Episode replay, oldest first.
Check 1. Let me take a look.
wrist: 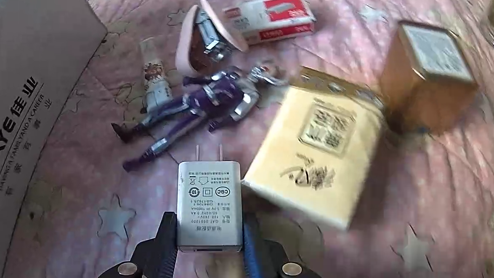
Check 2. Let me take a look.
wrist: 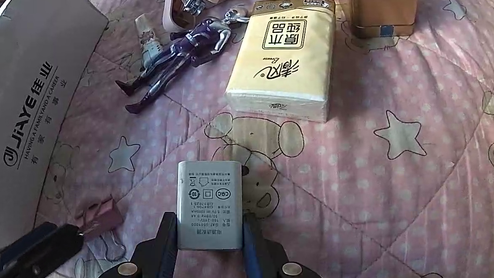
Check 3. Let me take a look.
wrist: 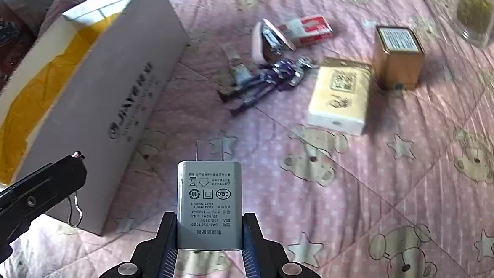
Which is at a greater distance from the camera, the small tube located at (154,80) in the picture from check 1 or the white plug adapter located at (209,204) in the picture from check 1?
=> The small tube.
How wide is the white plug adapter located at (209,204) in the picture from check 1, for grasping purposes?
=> Approximately 1.1 inches.
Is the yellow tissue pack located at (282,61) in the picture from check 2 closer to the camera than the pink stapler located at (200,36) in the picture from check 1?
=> Yes.
